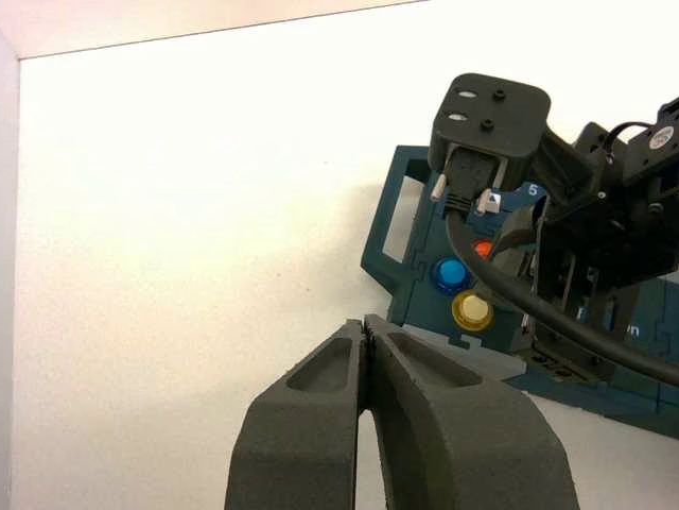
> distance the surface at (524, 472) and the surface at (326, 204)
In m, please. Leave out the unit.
0.437
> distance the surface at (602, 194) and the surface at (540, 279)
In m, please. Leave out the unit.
0.050
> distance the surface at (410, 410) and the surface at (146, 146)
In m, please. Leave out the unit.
0.509
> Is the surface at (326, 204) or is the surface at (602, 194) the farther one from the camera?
surface at (326, 204)
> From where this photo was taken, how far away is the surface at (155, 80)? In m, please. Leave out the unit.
0.548
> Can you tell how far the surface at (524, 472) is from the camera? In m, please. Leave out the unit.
0.069
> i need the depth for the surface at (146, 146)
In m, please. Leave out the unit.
0.516
